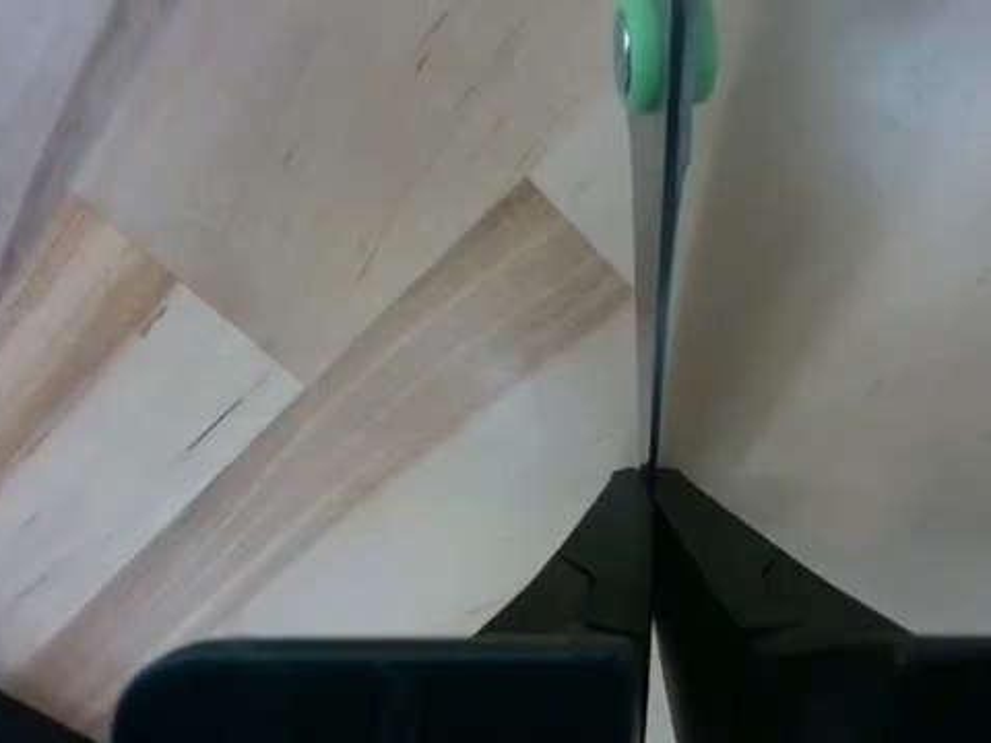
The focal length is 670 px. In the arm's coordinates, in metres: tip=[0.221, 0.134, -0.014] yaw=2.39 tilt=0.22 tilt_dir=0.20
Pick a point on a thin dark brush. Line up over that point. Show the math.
Thin dark brush: pixel (651, 269)
Going straight down, the gripper lands at: (647, 494)
Error right in the image ≈ -0.001 m
Error up in the image ≈ 0.040 m
Image right, in the arm's axes = (cos(yaw), sin(yaw)) = (cos(2.39), sin(2.39)) = (-0.731, 0.683)
Image up, in the arm's axes = (-sin(yaw), cos(yaw)) = (-0.683, -0.731)
Move = error right × image right + error up × image up = -0.001 × (-0.731, 0.683) + 0.040 × (-0.683, -0.731) = (-0.027, -0.030) m
Goal = tip + move = (0.221, 0.134) + (-0.027, -0.030) = (0.194, 0.104) m
Distance to move = √((-0.027)² + (-0.030)²) = 0.040 m
Already lined up (within 0.02 m)? 0.040 ≥ 0.02, so no
